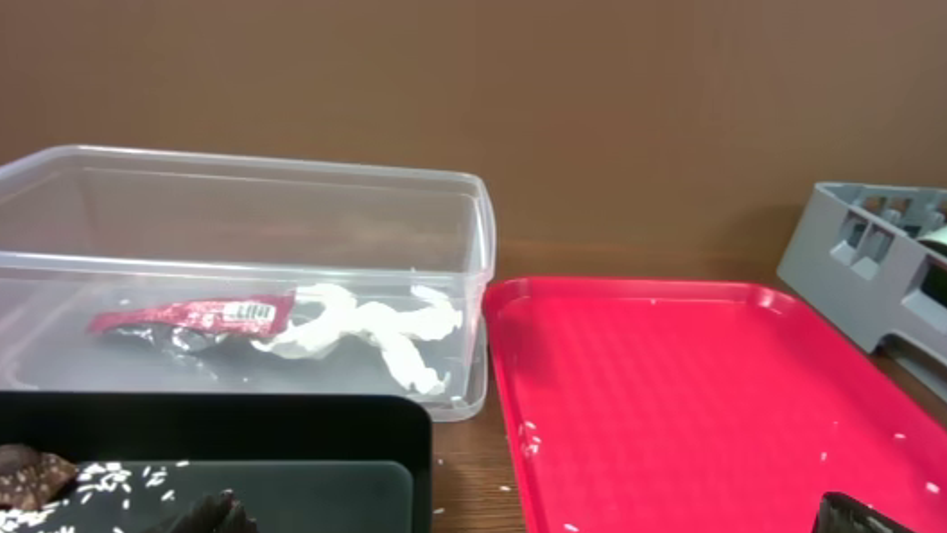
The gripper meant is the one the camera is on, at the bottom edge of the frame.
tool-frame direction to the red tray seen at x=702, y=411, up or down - Down.
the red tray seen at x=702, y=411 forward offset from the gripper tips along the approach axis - 26 centimetres.
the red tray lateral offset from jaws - Right: 12 centimetres.
